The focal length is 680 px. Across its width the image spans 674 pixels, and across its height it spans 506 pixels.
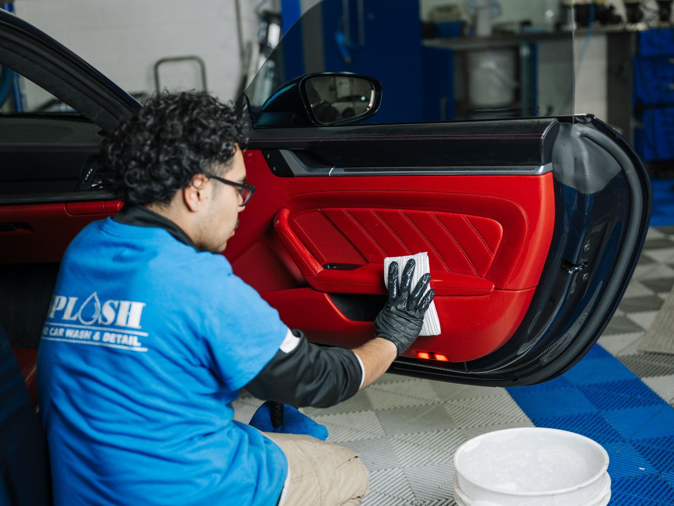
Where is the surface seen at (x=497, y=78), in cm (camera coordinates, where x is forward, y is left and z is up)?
(566, -134, 145)

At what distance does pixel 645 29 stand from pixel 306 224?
6.17m

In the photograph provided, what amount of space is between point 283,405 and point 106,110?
0.92 meters

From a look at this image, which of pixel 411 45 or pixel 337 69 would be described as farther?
pixel 411 45

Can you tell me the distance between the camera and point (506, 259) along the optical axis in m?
1.57

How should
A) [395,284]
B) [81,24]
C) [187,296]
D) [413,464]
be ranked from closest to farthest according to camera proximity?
[187,296] < [395,284] < [413,464] < [81,24]

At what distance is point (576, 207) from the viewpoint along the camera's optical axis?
5.04ft

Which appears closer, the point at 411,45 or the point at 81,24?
the point at 411,45

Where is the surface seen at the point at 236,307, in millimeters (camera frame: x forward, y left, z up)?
(1098, 162, -88)

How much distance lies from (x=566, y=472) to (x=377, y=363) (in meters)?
0.50

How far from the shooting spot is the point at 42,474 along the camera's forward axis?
1.22m

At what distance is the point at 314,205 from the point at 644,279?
8.46ft

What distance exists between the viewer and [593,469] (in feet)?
4.64

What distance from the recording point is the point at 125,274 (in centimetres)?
110

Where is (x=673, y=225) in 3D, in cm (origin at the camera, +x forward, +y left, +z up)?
(480, -238, 19)

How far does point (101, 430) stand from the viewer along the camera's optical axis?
1096mm

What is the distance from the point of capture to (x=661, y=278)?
3670 mm

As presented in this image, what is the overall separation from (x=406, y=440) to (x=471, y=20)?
16.0ft

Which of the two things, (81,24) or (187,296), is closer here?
(187,296)

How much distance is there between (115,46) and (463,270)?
4.77 meters

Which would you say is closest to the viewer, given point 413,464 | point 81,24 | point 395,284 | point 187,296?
point 187,296

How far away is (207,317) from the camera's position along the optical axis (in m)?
1.07

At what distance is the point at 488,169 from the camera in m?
1.52
